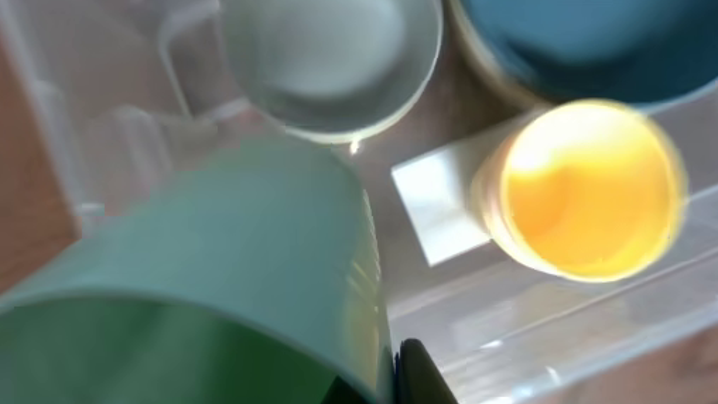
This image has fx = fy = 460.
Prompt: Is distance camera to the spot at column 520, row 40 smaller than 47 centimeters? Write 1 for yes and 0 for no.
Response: 1

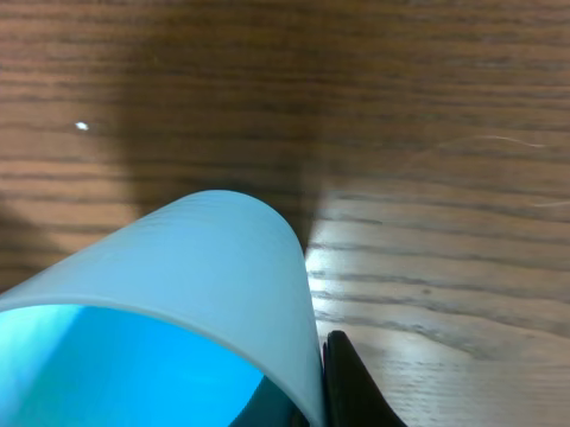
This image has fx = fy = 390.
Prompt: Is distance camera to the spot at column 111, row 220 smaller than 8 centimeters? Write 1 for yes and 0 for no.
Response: 0

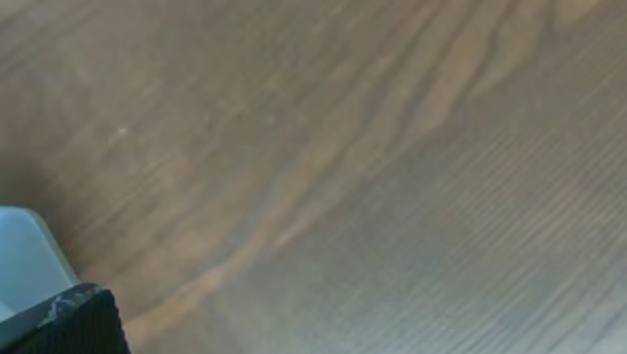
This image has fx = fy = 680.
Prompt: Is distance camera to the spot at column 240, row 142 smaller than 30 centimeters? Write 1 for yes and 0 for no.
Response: 0

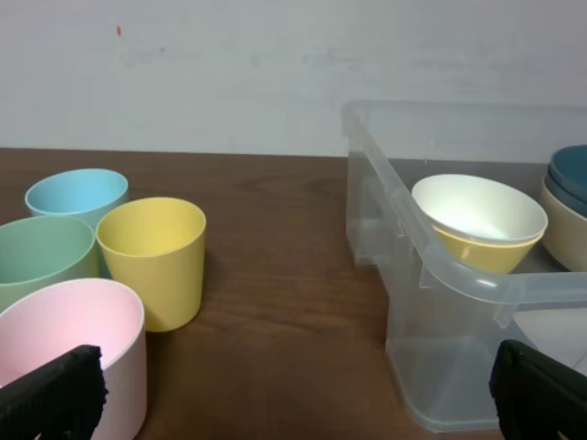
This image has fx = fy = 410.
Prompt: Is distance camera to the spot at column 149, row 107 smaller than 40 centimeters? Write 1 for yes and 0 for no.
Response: 0

